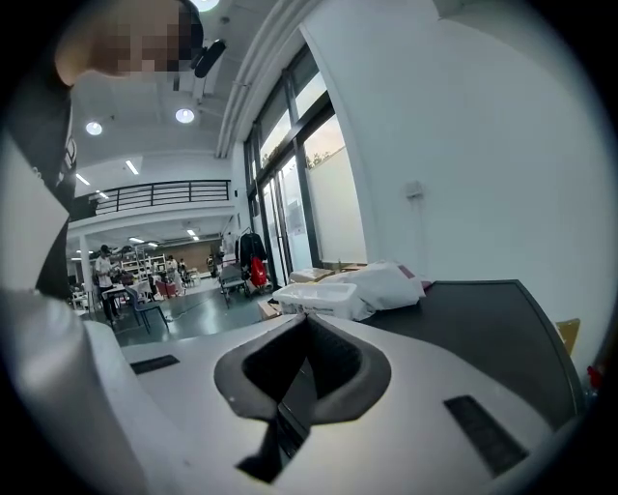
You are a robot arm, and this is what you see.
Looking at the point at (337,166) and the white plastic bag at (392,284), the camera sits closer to the white plastic bag at (392,284).
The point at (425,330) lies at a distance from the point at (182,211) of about 581 cm.
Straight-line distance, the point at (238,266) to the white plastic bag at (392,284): 350 cm.
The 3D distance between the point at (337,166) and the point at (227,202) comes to 456 cm.
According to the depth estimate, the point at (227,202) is 474 cm from the camera.
